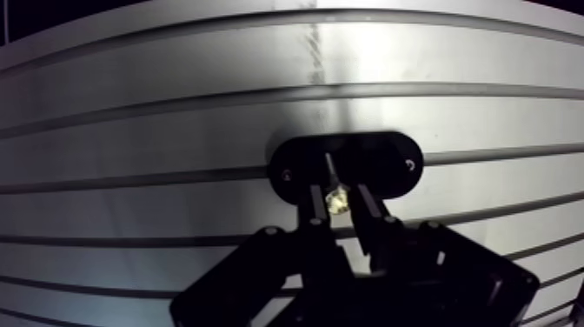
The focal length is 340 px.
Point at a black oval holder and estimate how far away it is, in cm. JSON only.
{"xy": [388, 161], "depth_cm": 20.7}
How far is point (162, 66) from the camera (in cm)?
20.3
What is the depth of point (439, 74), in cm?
20.4
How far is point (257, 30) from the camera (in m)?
0.20
